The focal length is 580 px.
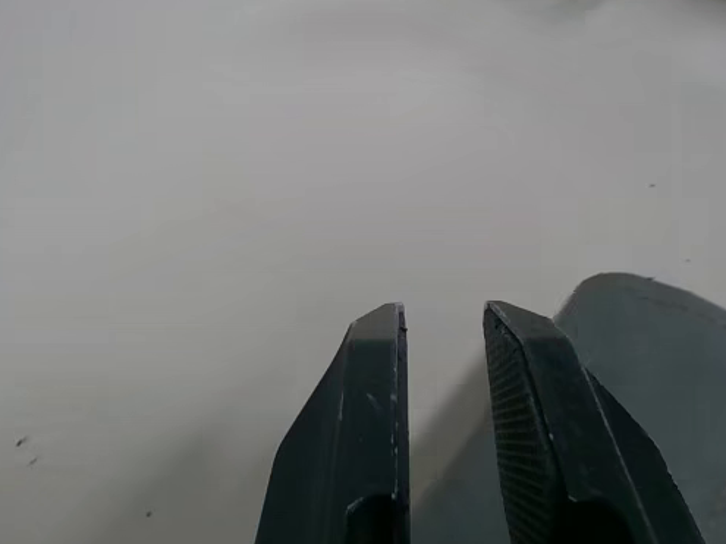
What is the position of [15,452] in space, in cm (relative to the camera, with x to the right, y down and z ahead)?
(-8.8, 4.6, 14.9)

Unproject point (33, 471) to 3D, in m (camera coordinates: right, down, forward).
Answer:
(-0.082, 0.050, 0.145)

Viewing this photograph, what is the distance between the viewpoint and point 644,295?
0.163m

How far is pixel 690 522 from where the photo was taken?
0.057 m

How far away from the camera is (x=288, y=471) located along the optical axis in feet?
0.210

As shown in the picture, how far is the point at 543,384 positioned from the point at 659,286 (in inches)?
4.63

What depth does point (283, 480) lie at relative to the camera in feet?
0.208

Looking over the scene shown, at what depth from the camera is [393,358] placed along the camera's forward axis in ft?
0.250

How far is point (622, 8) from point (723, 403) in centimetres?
21.4

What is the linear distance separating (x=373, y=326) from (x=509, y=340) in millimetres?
20

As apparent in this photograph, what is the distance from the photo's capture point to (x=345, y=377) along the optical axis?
0.241 ft

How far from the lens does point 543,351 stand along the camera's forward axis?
0.075 metres

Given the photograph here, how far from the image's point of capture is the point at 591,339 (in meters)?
0.152

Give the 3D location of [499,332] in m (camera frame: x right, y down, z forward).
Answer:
(0.021, 0.009, 0.088)

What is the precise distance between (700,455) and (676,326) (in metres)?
0.037

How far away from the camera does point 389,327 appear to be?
0.281ft

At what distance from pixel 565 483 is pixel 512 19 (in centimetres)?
26.0
